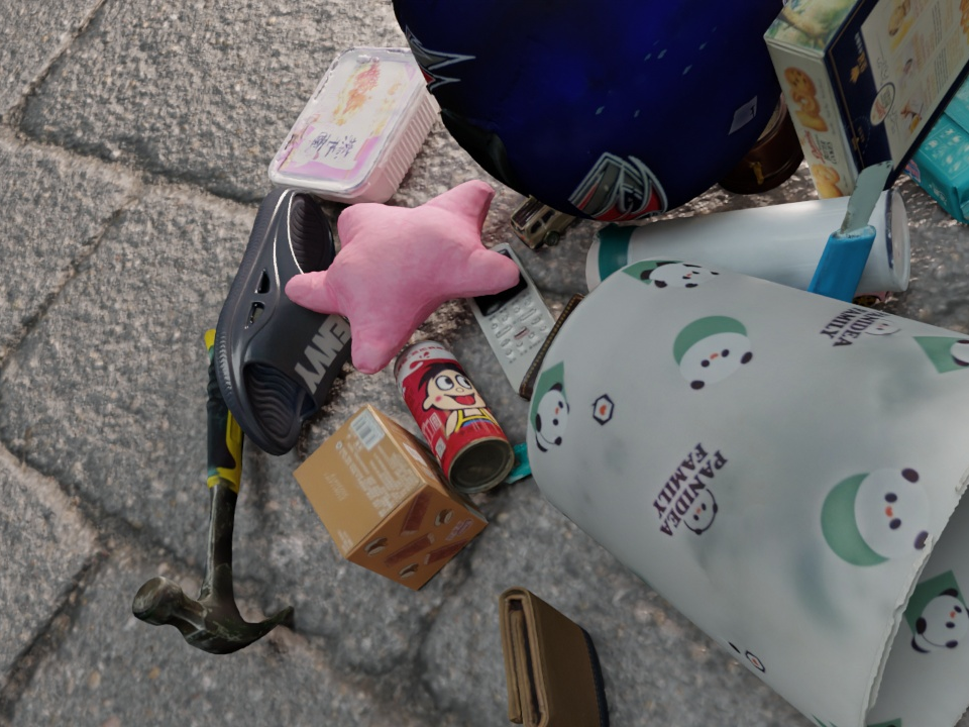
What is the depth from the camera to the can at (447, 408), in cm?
72.4
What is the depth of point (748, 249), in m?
0.61
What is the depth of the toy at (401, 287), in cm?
77.9
